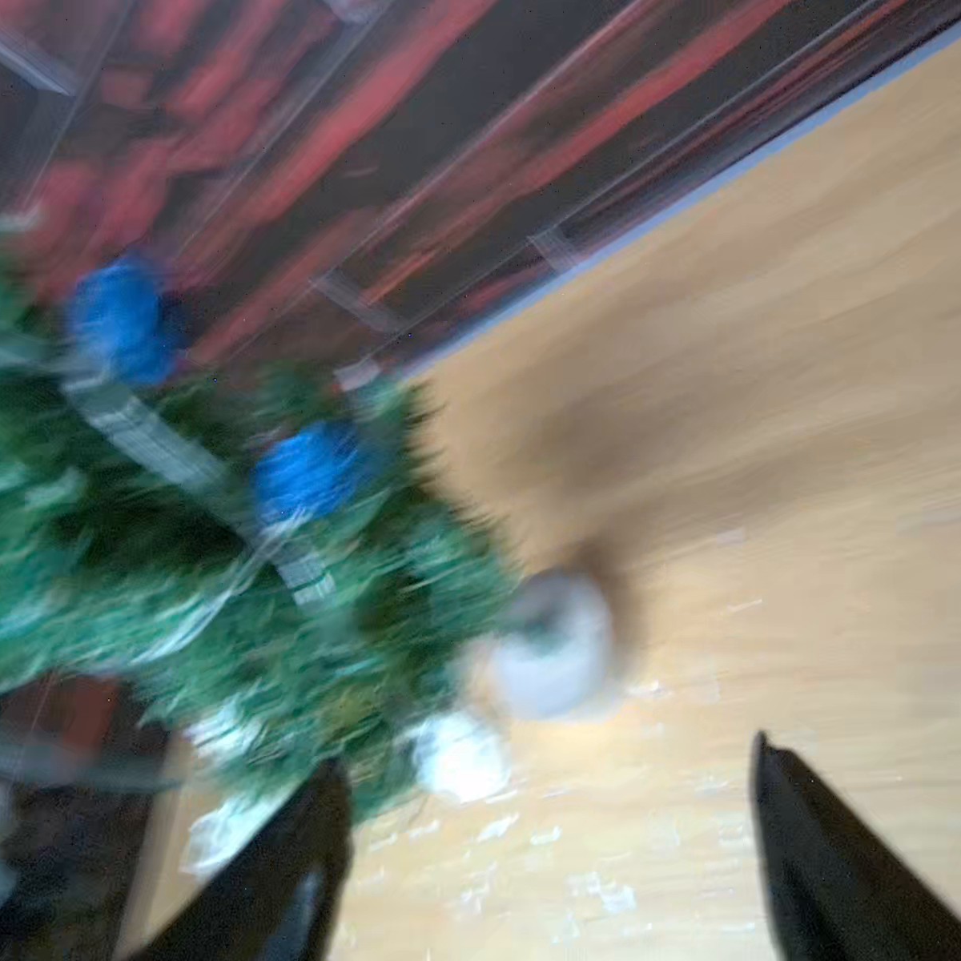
Query: In a horizontally mirrored copy of this shot, the tree sits on which side of the white ball, right or left?
[a] right
[b] left
Result: a
Query: Which side of the image has the tree in it, right or left?
[a] right
[b] left
Result: b
